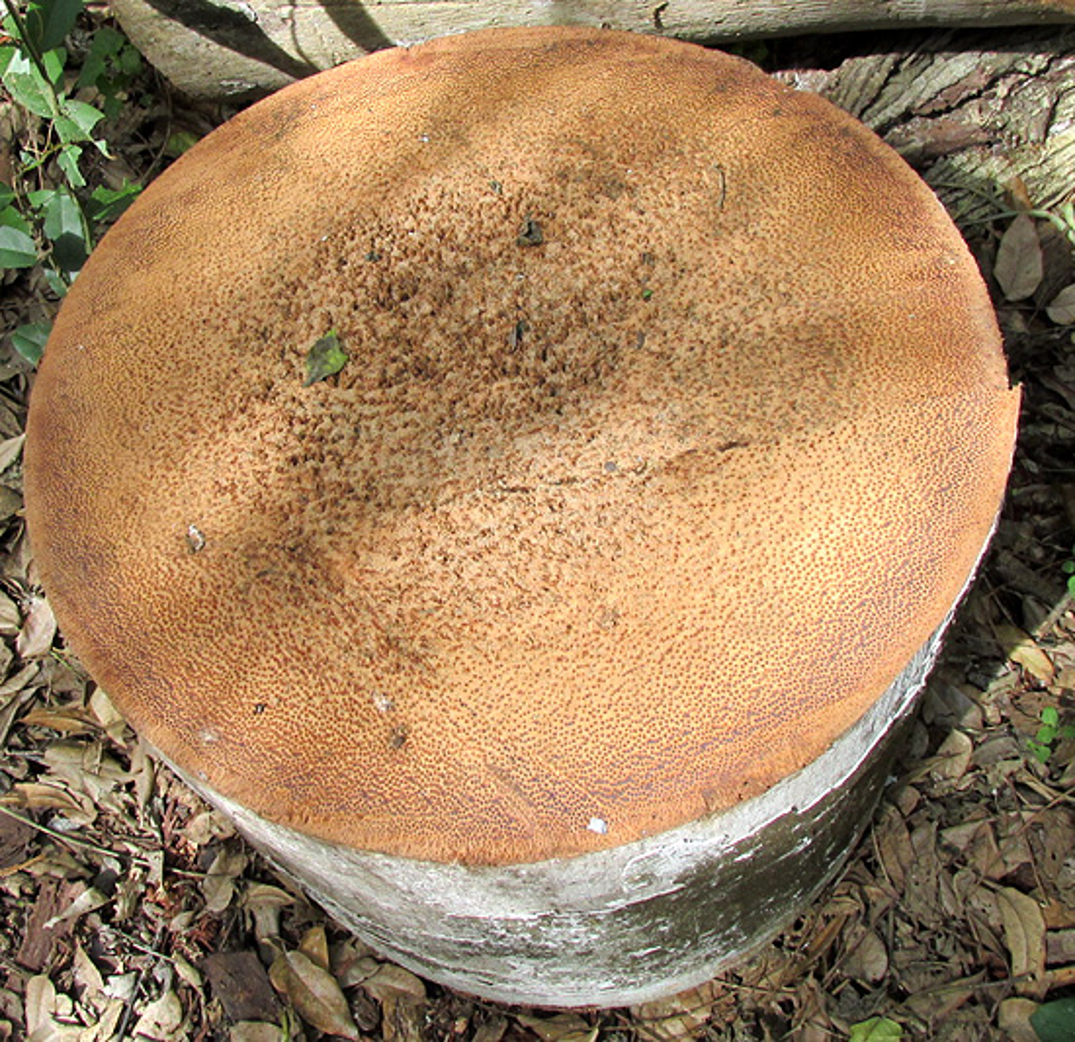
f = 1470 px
Order the green leaf seen at (67, 231) and the surface at (892, 296) by distance to the camera: which is closest?
=> surface at (892, 296)
From this vantage point, how far off is the fallen dry leaf seen at (1023, 939) (mm)? Just the number.
=> 856
Please tell me the depth of the surface at (227, 436) as seen from the camera. I need it in mm. Just the number.
=> 651
What depth would a depth sensor at the camera report for the surface at (567, 558) (mm)? Just the number.
=> 620
Any idea how far the green leaf seen at (67, 231) is from the fallen dry leaf seen at (1023, 939) (mm)? Just the number.
=> 701
